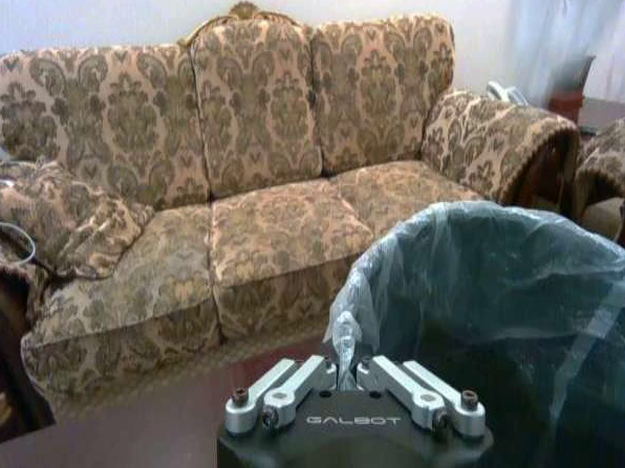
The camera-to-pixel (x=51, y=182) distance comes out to 1192 mm.
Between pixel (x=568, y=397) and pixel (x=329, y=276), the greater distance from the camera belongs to pixel (x=329, y=276).
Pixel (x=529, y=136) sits 1257 mm from the camera.
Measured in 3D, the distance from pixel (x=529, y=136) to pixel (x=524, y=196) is 178 mm.
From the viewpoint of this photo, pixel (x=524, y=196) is 1318 mm away.
